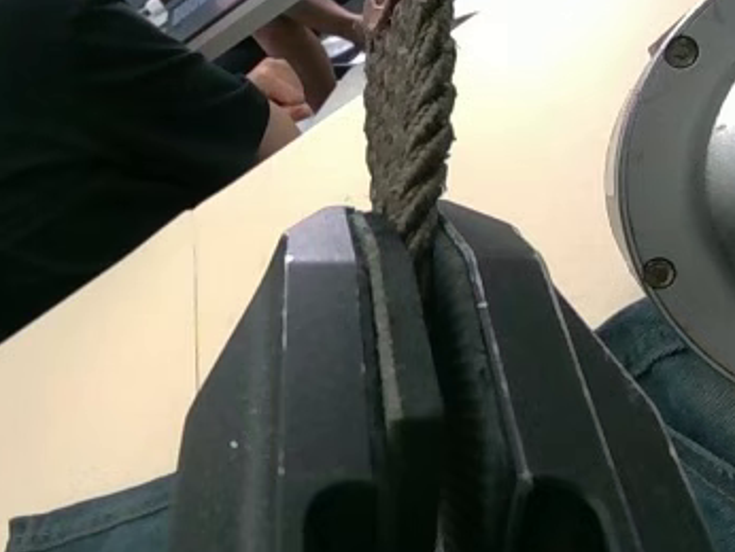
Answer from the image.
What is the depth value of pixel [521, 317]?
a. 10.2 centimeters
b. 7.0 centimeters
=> b
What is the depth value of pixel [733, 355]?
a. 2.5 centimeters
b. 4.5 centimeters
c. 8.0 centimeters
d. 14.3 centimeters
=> d
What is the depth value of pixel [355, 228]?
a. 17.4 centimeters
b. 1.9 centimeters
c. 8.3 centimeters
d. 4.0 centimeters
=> c
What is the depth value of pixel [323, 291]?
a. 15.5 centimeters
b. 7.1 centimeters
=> b
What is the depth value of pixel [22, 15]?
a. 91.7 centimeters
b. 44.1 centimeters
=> a
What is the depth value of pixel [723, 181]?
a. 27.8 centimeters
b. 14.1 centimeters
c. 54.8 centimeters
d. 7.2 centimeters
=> b
